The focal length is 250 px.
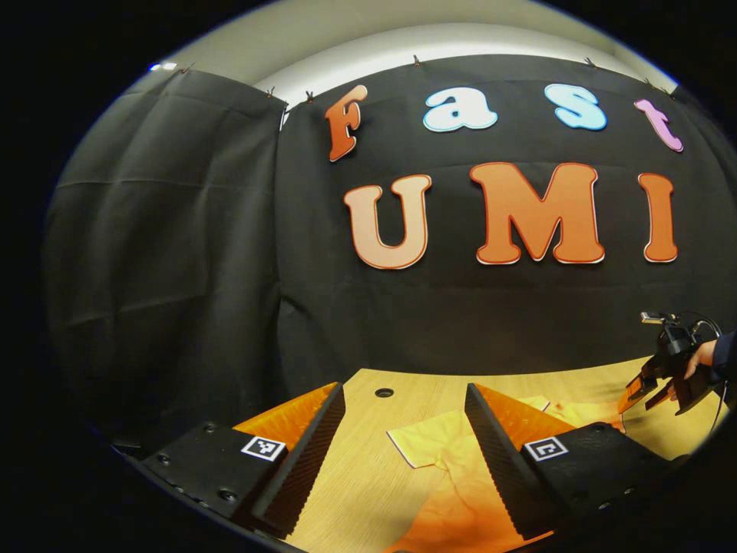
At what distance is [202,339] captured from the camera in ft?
2.12

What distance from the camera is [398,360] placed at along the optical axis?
0.81m

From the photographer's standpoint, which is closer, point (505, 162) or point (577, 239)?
point (577, 239)

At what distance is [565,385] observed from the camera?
466 mm

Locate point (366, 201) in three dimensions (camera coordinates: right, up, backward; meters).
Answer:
(-0.012, 0.287, -0.799)

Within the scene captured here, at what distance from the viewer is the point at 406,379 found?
0.74 m

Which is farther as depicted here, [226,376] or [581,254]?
[226,376]

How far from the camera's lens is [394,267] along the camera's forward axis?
2.544ft

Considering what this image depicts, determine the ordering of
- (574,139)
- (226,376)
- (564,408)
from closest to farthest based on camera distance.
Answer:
(564,408)
(574,139)
(226,376)

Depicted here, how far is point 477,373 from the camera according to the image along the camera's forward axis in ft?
2.25

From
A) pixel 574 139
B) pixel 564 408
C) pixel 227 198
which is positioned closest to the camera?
pixel 564 408

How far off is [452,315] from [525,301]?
0.747 ft

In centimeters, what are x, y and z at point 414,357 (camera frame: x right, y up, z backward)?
(15.2, -31.3, -78.1)

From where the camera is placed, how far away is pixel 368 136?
0.81 m

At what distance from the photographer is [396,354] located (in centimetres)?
81.2

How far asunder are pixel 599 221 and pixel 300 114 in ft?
4.75

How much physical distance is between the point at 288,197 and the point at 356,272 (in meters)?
0.47

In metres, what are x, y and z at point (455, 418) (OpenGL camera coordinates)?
(0.198, -0.392, -0.476)

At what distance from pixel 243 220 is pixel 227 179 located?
0.696ft

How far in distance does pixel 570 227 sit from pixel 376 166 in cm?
66.9

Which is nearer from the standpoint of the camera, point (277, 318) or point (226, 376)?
point (226, 376)

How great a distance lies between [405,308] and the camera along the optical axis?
2.536ft

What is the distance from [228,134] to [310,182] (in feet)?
1.62
